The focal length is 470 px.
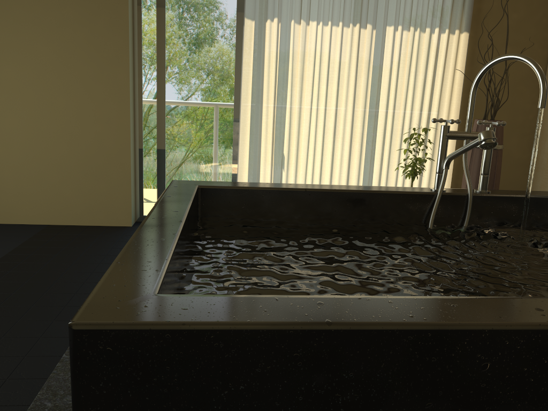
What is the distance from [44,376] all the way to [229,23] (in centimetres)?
286

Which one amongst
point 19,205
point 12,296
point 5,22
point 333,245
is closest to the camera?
point 333,245

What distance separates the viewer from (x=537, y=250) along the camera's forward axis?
1.39 metres

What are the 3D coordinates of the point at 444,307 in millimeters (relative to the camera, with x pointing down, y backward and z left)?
(157, -681, -244)

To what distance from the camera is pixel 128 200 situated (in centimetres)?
374

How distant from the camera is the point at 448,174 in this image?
3896 mm

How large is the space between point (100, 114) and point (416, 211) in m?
2.75

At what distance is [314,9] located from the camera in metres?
3.54

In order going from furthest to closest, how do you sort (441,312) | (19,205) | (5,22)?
(19,205)
(5,22)
(441,312)

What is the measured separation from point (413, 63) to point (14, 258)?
3.13 metres

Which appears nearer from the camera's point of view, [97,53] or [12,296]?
[12,296]

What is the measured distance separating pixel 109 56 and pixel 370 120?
204 cm

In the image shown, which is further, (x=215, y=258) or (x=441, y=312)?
(x=215, y=258)

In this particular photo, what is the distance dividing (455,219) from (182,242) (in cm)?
102

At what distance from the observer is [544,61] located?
3.81 meters

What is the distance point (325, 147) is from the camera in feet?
12.3

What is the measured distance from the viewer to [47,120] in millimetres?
3567

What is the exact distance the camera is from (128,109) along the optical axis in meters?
3.60

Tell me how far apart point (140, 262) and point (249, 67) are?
9.78 feet

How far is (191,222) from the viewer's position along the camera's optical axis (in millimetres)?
1281

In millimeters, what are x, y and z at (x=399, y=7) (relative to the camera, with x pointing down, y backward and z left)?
(-1438, -3581, -947)

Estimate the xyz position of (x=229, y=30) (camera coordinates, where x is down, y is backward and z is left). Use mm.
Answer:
(-1315, -3714, 350)

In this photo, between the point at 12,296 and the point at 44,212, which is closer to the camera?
the point at 12,296
